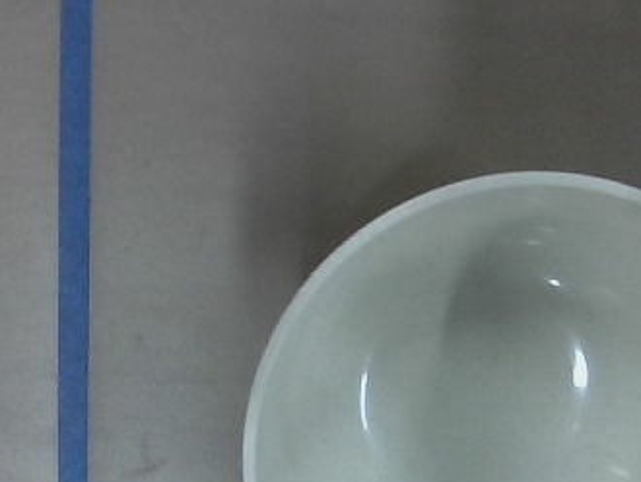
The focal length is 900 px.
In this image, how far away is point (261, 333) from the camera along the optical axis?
29.8 cm

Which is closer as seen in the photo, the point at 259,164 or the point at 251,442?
the point at 251,442

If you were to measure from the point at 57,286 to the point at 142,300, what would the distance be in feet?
0.092

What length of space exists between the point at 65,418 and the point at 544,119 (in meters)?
0.186

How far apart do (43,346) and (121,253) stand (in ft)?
0.134

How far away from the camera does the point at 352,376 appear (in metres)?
0.301

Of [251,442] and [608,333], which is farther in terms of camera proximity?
[608,333]

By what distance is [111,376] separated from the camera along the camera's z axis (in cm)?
29.8

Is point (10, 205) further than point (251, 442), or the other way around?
point (10, 205)

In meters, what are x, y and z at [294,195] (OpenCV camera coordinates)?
(-0.008, -0.015, 0.292)

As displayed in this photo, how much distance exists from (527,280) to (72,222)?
0.150 m

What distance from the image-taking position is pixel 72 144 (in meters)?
0.288

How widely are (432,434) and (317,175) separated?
0.096 m

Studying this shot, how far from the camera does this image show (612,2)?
0.286 meters

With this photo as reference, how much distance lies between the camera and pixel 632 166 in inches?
11.54

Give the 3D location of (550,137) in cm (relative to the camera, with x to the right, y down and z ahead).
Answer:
(7.4, -3.3, 29.1)

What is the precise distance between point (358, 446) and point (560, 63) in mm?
142

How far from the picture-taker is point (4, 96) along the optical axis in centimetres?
28.5

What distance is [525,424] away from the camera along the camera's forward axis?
12.06 inches

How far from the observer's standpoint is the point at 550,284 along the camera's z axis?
0.980 ft

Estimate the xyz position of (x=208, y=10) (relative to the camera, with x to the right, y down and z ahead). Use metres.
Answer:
(-0.035, -0.072, 0.283)
